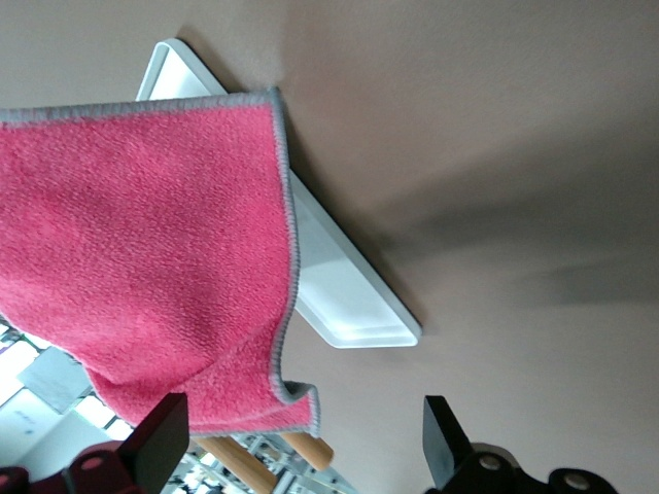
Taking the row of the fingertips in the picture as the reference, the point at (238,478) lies below it.
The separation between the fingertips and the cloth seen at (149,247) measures 0.103 meters.
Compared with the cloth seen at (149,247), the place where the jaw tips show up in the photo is lower.
